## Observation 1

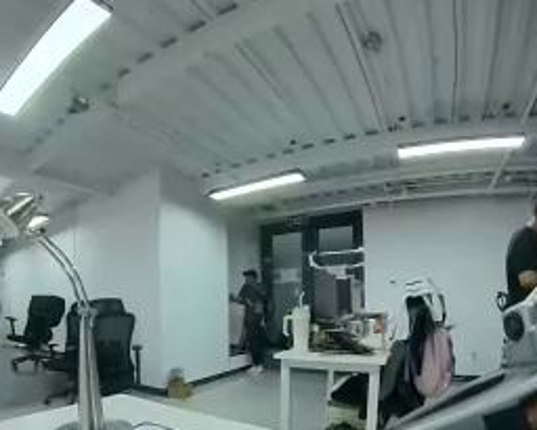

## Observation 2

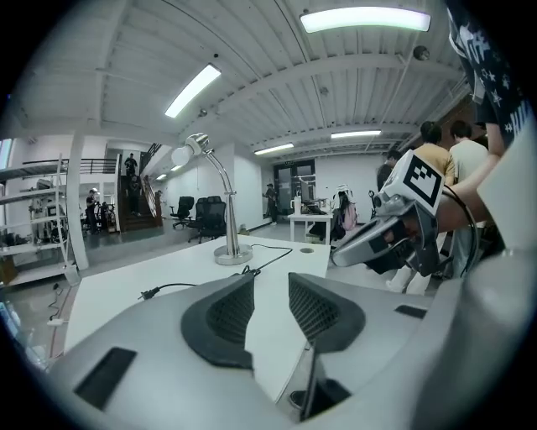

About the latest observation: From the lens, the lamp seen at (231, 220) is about 1.5 feet away.
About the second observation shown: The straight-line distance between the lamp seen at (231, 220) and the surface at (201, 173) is 15.3 feet.
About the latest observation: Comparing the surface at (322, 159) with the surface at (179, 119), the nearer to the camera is the surface at (179, 119).
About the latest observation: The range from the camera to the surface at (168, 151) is 10.3 feet.
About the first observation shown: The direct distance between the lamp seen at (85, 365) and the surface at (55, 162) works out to 13.0 feet.
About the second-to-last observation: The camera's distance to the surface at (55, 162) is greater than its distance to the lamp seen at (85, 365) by 10.2 feet.
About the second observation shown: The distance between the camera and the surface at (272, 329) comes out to 0.6 feet.
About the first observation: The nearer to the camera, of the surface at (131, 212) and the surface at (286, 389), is the surface at (286, 389).
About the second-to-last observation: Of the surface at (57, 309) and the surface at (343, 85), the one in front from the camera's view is the surface at (343, 85).
